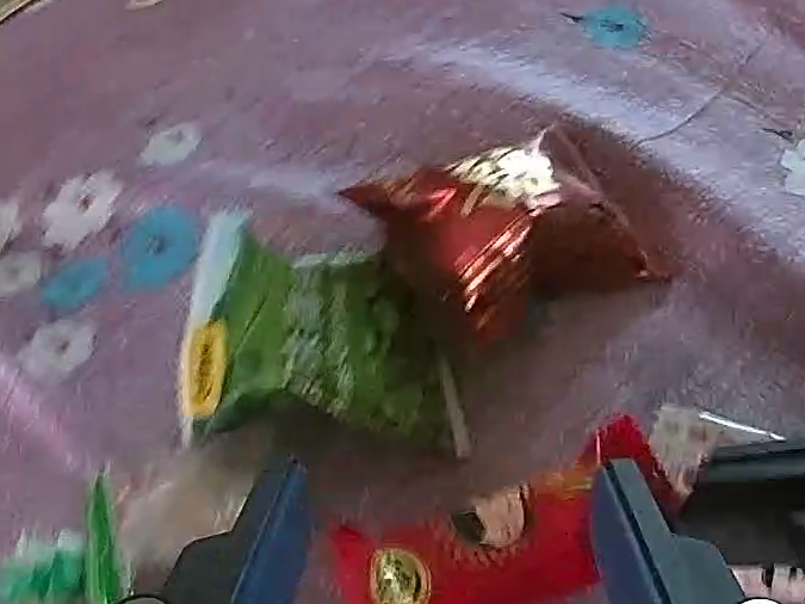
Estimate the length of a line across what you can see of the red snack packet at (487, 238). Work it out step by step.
Actual span ≈ 5.1 cm
Edges: (399, 272), (604, 195)
Span in pixels = √((604 − 399)² + (272 − 195)²) = 219 px
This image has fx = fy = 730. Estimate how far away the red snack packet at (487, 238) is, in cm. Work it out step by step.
Distance from the camera = focal length × actual span ÷ span in pixels = 730 × 5.1 ÷ 219 = 17.0 cm
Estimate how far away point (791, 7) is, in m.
0.230
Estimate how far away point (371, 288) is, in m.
0.152
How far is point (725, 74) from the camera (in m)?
0.216
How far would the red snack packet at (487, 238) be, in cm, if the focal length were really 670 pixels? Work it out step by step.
Distance from the camera = focal length × actual span ÷ span in pixels = 670 × 5.1 ÷ 219 = 15.6 cm
